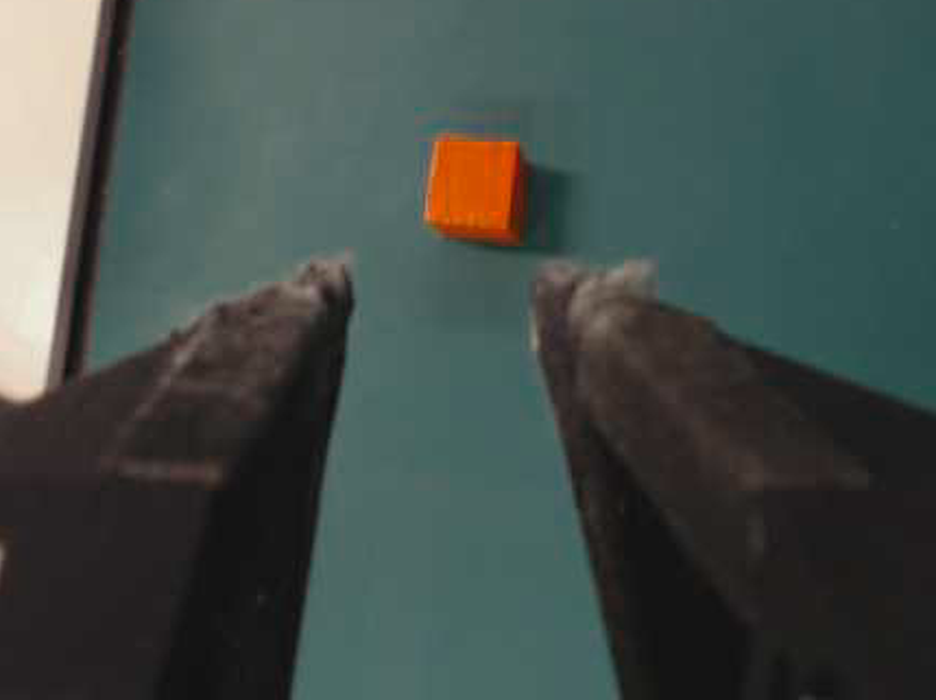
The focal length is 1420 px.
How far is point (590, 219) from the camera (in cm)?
41.1
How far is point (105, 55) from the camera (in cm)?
45.7
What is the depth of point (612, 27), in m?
0.417
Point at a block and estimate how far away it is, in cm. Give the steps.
Position in the image: (472, 186)
Endpoints: (472, 241), (480, 141)
Span in the image = √((480 − 472)² + (241 − 141)²) = 100 px
Actual span ≈ 2.9 cm
Depth = focal length × actual span / span in the image = 1420 × 2.9 / 100 = 41.2 cm
